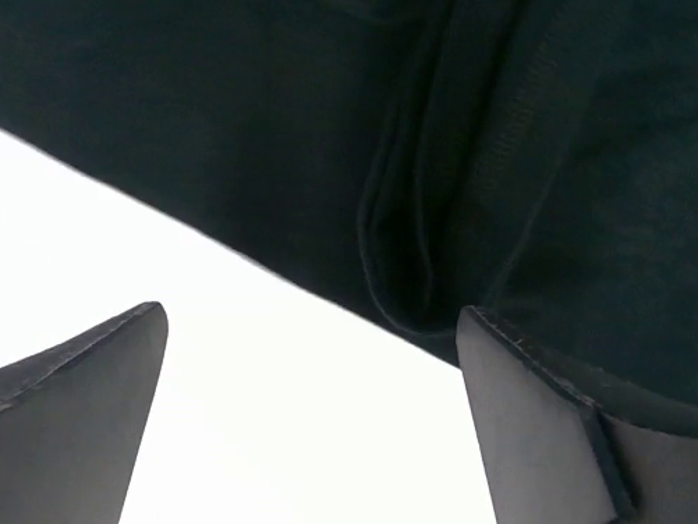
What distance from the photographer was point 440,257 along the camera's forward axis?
17.5cm

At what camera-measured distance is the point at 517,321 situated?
0.200 meters

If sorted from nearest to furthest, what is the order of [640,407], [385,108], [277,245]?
[640,407]
[385,108]
[277,245]

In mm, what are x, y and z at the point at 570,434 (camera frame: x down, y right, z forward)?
(26, 33, 82)

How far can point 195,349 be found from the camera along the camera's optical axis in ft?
0.769

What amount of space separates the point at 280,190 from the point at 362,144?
0.119 feet

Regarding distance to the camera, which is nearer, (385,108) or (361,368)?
(385,108)

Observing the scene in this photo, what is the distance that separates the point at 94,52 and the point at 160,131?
38 millimetres

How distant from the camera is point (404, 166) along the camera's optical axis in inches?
6.85

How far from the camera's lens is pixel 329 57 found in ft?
0.607

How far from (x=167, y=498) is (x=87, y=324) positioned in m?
0.092

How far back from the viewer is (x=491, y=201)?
16.7 centimetres

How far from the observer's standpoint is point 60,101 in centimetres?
20.6

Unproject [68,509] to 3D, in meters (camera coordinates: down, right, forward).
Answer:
(0.045, -0.051, 0.096)

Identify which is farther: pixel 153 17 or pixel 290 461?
pixel 290 461

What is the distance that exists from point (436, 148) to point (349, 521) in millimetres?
174

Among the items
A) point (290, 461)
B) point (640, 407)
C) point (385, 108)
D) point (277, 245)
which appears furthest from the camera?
point (290, 461)

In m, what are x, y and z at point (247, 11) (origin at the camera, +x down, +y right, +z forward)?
(-0.087, -0.036, 0.187)

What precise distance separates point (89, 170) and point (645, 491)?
0.215m

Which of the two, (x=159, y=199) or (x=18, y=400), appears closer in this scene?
(x=18, y=400)

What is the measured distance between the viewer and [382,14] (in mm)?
176

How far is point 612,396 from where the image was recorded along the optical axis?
3.34 inches

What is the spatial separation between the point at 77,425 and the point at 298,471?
16.1 centimetres
